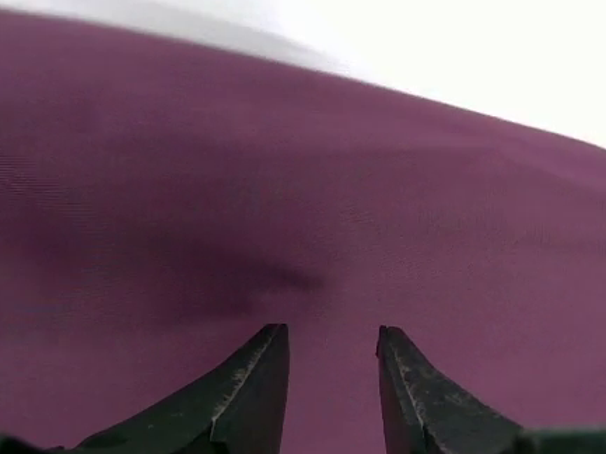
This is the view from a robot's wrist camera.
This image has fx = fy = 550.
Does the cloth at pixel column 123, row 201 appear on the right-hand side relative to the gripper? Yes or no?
no
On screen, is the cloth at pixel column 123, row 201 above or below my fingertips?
The cloth at pixel column 123, row 201 appears above the fingertips in the frame.
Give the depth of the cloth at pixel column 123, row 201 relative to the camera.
I'd estimate 11.9 cm.
